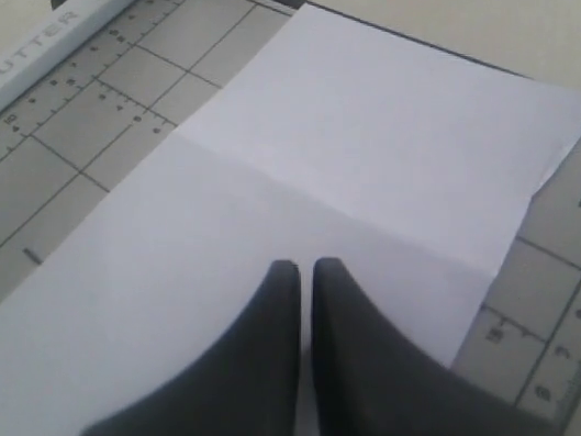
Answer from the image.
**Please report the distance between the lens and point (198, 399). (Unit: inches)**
2.7

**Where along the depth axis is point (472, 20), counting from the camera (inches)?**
8.9

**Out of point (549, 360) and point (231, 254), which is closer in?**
point (549, 360)

